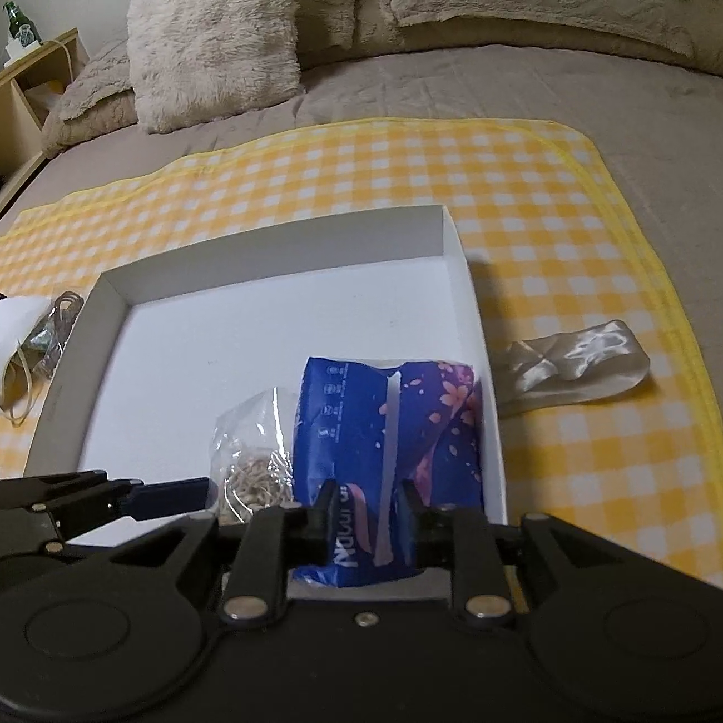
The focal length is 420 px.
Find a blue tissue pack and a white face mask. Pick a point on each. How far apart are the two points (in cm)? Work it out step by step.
Blue tissue pack: pixel (372, 427), depth ≈ 18.0 cm
White face mask: pixel (26, 312), depth ≈ 33.1 cm
Difference in the image plane ≈ 38.8 cm
Depth difference = 33.1 - 18.0 = 15.1 cm
Total distance = √(difference in the image plane² + depth difference²) = √(38.8² + 15.1²) = 41.6 cm
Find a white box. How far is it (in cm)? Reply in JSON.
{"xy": [177, 335], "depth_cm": 32.3}
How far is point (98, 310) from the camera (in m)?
0.316
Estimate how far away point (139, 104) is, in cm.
56.9
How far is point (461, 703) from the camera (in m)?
0.038
